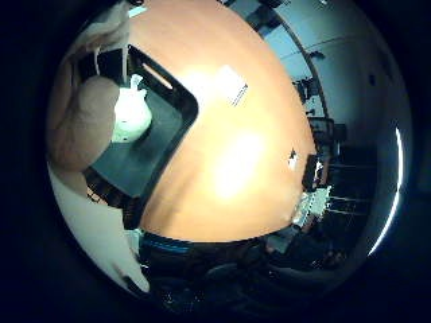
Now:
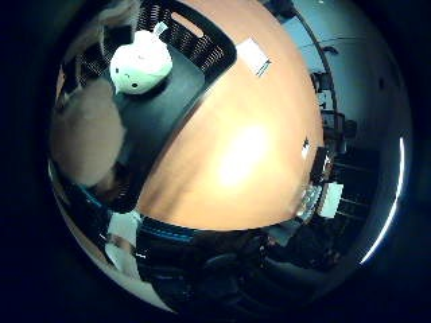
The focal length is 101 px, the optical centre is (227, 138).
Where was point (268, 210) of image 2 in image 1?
[260, 222]
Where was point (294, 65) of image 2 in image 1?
[275, 80]
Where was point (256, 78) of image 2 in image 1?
[234, 105]
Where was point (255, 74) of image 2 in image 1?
[233, 101]
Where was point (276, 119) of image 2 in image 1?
[256, 140]
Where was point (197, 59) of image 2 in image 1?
[173, 102]
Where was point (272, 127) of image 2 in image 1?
[253, 148]
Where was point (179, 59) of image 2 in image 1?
[158, 104]
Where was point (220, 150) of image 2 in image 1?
[202, 177]
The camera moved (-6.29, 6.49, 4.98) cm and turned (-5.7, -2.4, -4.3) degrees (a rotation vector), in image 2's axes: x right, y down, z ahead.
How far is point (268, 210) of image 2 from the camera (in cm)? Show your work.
In image 1: (260, 222)
Lens distortion: too large to triangulate
Estimated depth: about 53.3 cm
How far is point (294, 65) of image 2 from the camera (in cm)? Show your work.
In image 1: (275, 80)
Lens distortion: too large to triangulate
Estimated depth: about 53.5 cm
